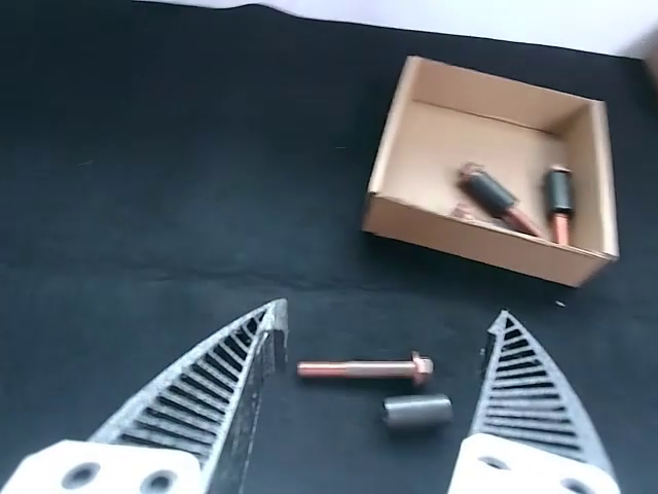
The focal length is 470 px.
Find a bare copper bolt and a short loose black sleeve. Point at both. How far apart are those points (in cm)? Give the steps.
Bare copper bolt: at (360, 366), depth ≈ 25.9 cm
Short loose black sleeve: at (418, 413), depth ≈ 24.1 cm
Gap across the image ≈ 3.4 cm
Depth gap = 25.9 − 24.1 = 1.8 cm
Straight-line distance = √(gap across the image² + depth gap²) = √(3.4² + 1.8²) = 3.8 cm
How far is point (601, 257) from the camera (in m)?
0.273
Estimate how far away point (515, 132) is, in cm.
36.8
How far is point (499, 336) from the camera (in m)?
0.109
